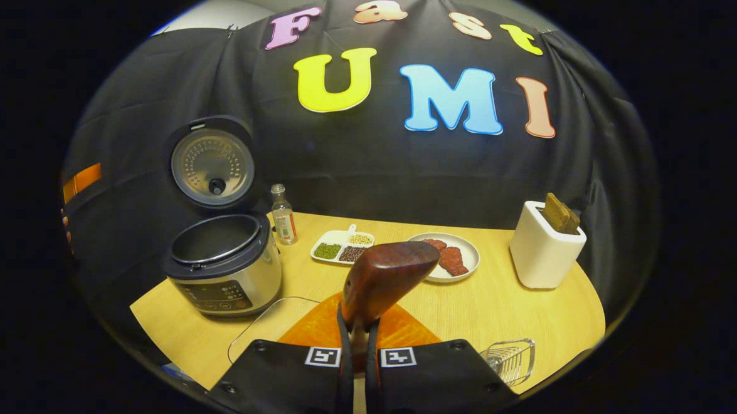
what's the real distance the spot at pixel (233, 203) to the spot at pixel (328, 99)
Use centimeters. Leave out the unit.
55.3
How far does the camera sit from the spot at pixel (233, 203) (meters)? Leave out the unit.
0.384
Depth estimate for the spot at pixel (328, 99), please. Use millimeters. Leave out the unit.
658
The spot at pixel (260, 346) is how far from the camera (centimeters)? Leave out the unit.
5.9
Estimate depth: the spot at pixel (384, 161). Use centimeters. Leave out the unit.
72.8
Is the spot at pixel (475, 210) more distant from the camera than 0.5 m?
Yes
